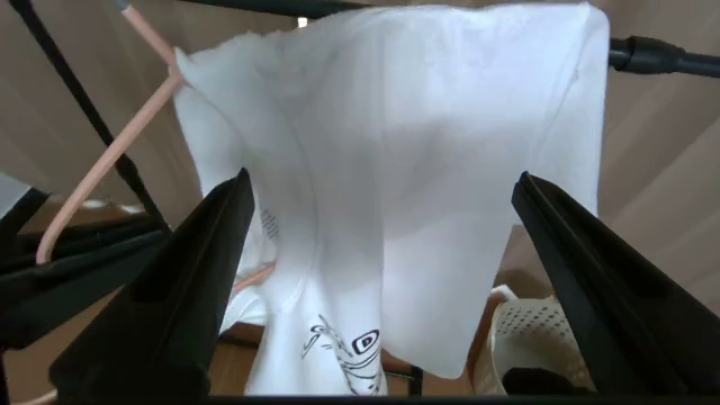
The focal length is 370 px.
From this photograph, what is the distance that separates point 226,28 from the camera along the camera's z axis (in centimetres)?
71.3

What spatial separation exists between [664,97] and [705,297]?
0.843 meters

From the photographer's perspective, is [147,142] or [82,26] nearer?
[82,26]

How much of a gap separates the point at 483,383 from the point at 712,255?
69.1 centimetres

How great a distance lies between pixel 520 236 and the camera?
41.37 inches

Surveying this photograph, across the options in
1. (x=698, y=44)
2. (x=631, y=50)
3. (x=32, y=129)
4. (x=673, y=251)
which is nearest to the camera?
(x=631, y=50)

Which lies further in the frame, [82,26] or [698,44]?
[82,26]

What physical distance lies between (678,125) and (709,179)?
0.180 m

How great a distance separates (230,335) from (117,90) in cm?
90.0

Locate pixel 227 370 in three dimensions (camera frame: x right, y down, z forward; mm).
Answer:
(-442, 581, 1246)

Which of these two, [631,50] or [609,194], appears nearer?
[631,50]

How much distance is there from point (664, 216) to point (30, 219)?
7.778 ft

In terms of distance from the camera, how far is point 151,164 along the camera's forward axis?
1.100m

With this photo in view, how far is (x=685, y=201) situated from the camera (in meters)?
0.793

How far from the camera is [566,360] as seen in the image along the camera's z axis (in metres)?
1.211

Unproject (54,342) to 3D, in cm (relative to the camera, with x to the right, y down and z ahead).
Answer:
(-106.1, 49.3, 126.3)

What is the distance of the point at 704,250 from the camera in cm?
90.7

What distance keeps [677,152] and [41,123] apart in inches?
67.39

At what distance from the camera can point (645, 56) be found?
0.306 metres

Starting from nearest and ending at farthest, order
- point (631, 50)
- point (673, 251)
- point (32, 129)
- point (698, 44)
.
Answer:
1. point (631, 50)
2. point (698, 44)
3. point (673, 251)
4. point (32, 129)

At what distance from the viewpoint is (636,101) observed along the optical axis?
633mm

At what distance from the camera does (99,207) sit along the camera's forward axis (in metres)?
1.668

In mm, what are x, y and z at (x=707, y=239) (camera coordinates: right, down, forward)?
(866, 89, 874)
